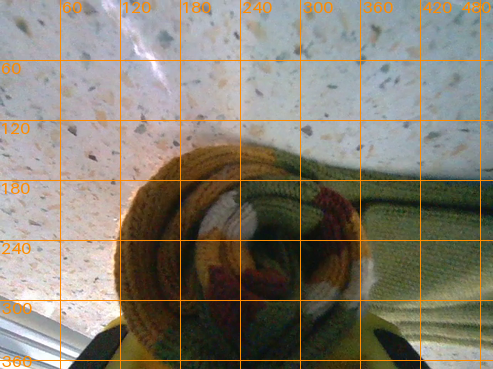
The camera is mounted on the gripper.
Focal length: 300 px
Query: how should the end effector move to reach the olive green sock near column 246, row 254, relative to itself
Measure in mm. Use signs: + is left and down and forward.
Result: (1, -27, -13)
